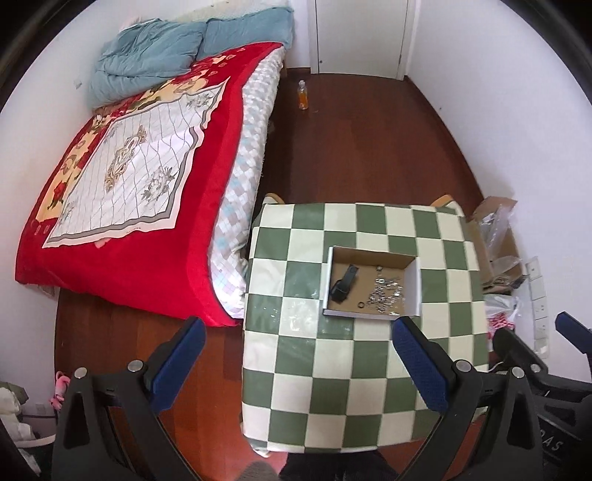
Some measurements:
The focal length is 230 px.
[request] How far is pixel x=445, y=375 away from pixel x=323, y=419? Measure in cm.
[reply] 41.4
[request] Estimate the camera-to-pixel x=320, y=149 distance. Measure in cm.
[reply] 123.4
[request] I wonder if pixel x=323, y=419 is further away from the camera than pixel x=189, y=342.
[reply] Yes
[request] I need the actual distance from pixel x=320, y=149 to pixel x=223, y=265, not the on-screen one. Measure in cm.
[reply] 101.9
